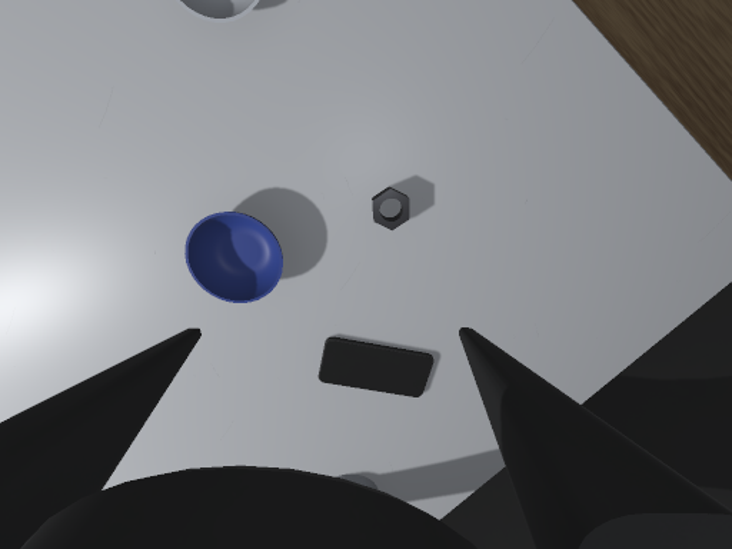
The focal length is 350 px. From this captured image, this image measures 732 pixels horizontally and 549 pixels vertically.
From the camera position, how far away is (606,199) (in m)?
0.39

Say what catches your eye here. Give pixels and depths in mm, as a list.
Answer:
- phone (375, 366): 457 mm
- bowl (233, 256): 402 mm
- nut (398, 216): 382 mm

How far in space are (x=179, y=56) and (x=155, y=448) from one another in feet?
1.69

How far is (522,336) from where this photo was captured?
45.4cm

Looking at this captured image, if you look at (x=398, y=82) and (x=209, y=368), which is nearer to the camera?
(x=398, y=82)

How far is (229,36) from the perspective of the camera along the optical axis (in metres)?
0.33

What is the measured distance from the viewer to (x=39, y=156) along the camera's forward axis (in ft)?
1.19

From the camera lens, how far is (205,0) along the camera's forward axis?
31.0 centimetres

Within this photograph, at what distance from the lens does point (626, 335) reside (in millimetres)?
456

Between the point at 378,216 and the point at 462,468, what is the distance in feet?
1.38

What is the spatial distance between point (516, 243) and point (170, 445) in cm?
55.2

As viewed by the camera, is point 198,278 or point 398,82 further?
point 198,278

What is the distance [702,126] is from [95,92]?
148.0cm

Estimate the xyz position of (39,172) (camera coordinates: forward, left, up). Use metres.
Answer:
(0.368, 0.344, 0.108)

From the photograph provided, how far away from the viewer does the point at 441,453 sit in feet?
1.73

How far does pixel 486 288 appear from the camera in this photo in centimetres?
42.7

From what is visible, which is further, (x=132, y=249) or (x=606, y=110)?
(x=132, y=249)

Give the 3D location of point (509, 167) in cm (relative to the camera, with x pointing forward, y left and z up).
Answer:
(37.5, -15.4, 11.4)
